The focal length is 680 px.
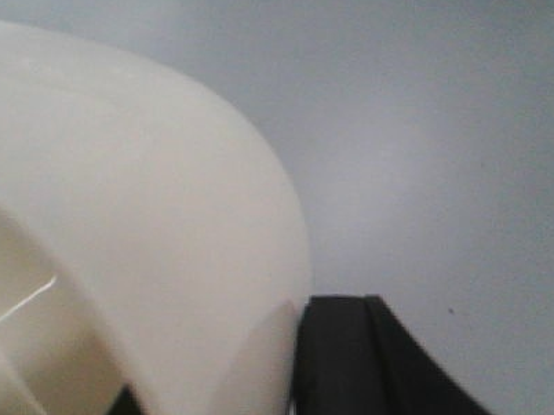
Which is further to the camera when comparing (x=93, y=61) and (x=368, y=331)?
(x=93, y=61)

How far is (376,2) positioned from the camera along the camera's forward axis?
1.586m

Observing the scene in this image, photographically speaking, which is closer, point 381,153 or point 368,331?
point 368,331

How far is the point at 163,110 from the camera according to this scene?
206mm

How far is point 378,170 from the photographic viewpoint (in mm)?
1310

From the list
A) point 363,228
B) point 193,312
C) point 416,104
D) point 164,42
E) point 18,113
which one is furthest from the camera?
point 164,42

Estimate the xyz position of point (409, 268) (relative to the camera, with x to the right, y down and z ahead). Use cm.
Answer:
(22.9, 10.4, 118.7)

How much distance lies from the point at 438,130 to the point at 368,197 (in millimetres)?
209

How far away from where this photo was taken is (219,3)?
1.669 m

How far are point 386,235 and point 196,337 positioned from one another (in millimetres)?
1155

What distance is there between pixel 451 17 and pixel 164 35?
67.5cm

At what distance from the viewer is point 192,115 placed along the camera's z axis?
0.214 meters

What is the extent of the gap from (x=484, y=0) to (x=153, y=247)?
157.7cm

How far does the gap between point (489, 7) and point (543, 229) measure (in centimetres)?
58.6

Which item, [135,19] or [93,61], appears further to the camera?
[135,19]

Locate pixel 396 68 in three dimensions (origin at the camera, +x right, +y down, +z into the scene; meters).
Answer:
(0.257, -0.300, 1.455)

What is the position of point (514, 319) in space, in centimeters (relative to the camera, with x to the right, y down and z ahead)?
(37.8, 17.7, 111.0)

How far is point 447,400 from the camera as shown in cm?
8.8

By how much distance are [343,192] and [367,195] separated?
0.146ft

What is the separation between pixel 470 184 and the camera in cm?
126.1

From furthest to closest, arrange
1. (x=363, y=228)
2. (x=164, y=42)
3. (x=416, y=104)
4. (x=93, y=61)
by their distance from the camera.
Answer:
(x=164, y=42) → (x=416, y=104) → (x=363, y=228) → (x=93, y=61)

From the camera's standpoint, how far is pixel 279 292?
0.368 feet

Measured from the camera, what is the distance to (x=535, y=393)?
1045mm
